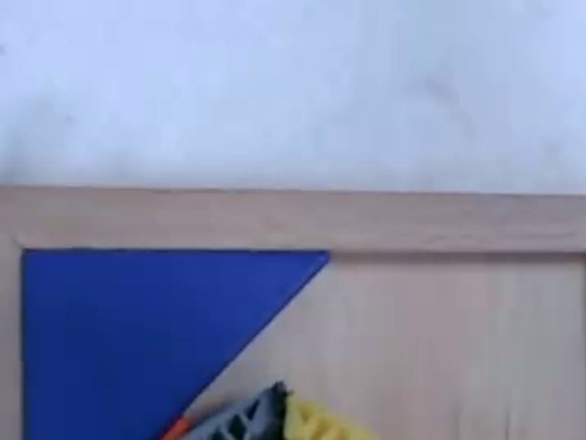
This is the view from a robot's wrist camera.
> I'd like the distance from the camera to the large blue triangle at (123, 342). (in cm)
11.7 centimetres
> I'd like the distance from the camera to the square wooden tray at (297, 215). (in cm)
12.5 centimetres
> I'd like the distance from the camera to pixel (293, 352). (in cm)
12.8 centimetres
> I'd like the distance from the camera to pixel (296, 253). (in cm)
12.4 centimetres
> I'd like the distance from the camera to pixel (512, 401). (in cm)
13.4 centimetres
